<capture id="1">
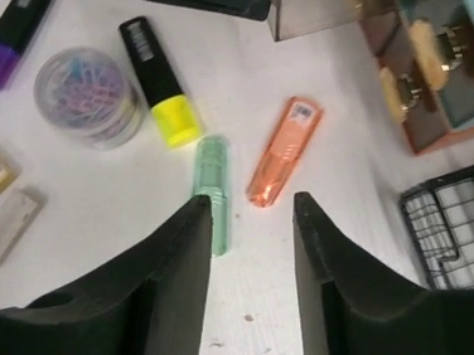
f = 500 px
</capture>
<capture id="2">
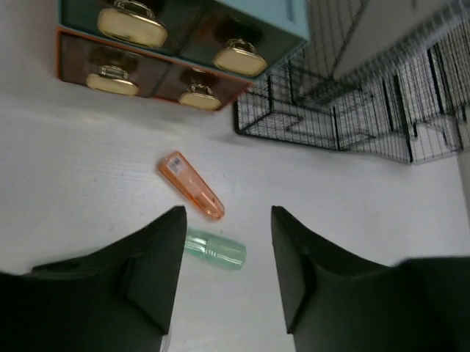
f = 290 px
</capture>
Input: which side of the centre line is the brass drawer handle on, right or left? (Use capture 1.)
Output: right
